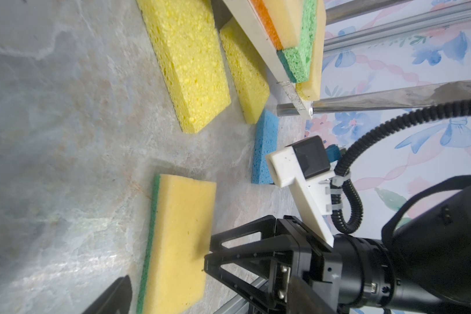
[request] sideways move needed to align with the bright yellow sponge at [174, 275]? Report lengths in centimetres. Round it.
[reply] About 3 cm left, I think.
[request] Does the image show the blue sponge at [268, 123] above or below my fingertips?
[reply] The blue sponge at [268, 123] appears above the fingertips in the image.
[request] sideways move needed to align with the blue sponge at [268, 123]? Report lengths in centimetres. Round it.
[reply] About 10 cm right, I think.
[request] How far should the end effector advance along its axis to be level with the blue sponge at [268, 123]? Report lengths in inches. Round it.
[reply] The blue sponge at [268, 123] is 11 in ahead.
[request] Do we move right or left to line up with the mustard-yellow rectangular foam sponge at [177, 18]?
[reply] Left, that's it.
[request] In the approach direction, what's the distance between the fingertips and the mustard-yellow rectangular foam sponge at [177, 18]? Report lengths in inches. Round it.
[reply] Estimated 5 in.
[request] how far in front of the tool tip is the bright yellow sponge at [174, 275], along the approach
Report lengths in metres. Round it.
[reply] 0.05 m more.
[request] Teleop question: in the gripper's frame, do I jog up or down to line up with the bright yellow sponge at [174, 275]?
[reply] Go down.
